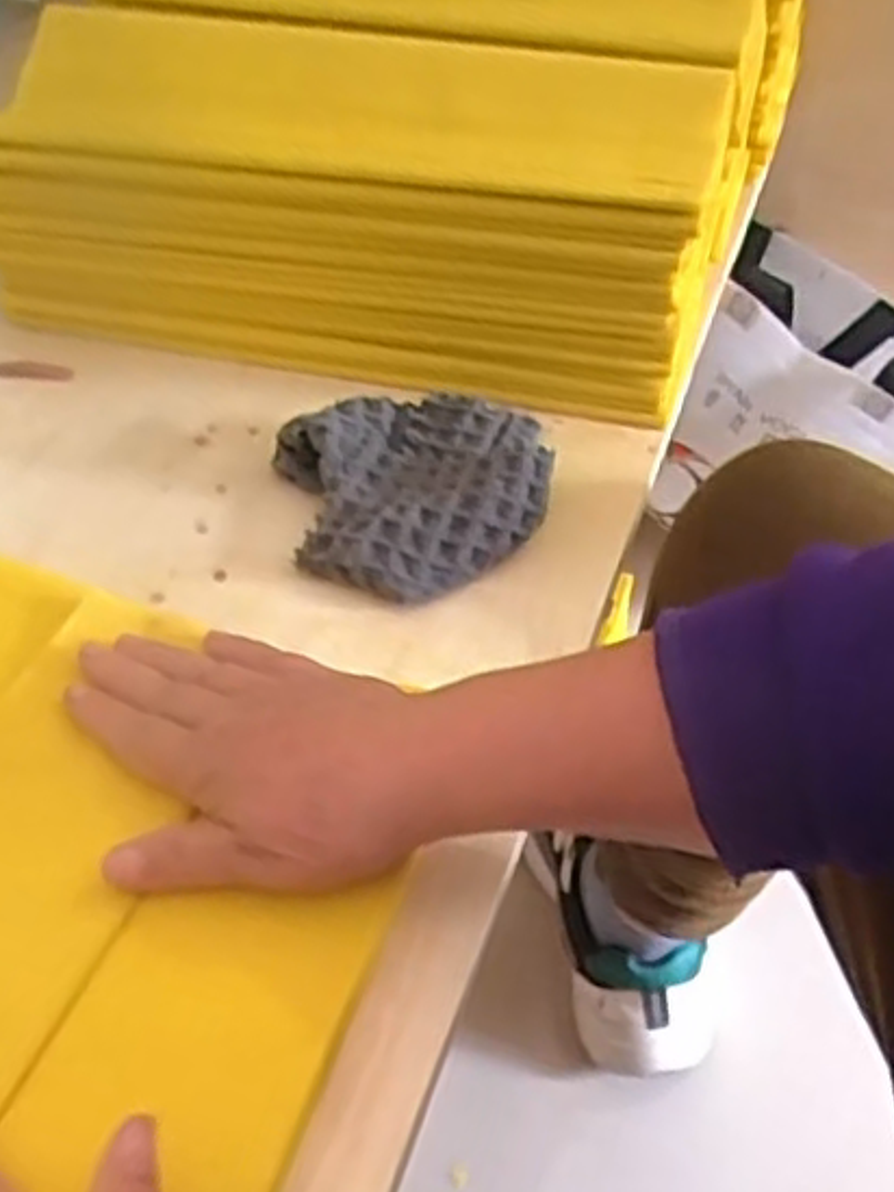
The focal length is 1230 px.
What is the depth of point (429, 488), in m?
0.532
